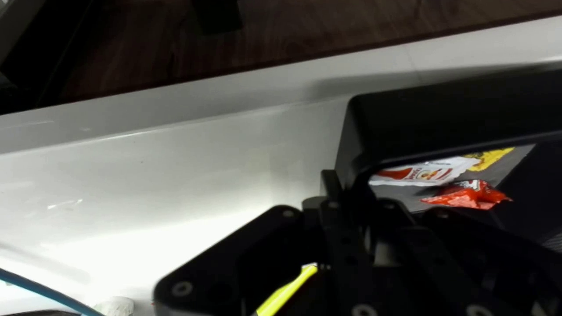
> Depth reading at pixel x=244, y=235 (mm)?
106 millimetres
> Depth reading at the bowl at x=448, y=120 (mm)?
135 millimetres
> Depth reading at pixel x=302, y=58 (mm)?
244 millimetres
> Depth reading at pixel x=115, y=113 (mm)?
210 millimetres
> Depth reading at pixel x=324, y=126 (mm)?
211 millimetres
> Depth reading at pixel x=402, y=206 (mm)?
127 millimetres
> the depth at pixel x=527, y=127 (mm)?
127 millimetres
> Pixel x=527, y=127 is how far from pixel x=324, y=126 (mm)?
110 millimetres
